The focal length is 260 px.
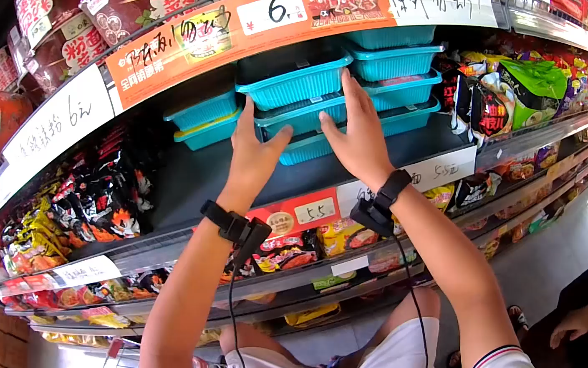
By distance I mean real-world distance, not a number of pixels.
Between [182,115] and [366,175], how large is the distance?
411mm

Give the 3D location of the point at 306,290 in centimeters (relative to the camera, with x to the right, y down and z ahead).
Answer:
(4.4, 34.0, 77.8)

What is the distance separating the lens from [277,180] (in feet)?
1.58

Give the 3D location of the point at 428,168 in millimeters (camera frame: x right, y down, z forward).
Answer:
(241, -30, 416)

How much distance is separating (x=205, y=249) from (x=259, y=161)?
0.13m

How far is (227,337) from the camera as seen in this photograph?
0.66 metres

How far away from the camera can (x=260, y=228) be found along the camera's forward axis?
0.35 m

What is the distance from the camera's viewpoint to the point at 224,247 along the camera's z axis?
30.9 cm

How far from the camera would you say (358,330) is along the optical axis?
3.326 ft

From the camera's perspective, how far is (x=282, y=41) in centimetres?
21.1

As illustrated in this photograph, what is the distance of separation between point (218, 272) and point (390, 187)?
25.5cm

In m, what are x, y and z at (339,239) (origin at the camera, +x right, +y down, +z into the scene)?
(0.101, 0.121, 0.552)

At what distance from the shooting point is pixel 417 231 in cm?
32.8

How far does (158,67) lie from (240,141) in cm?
16.1

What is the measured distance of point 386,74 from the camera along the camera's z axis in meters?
0.39

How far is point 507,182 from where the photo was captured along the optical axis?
0.58 metres

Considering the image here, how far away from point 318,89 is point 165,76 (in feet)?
0.79

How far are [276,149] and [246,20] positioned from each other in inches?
7.02
